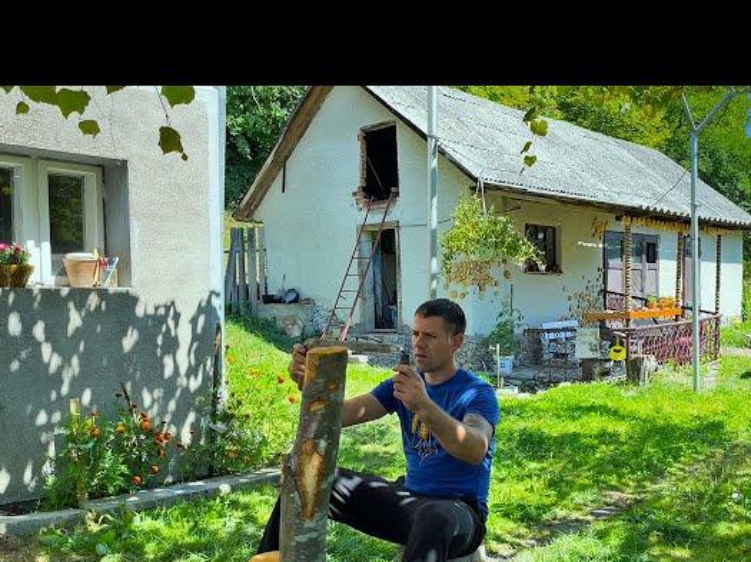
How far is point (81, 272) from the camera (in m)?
5.312
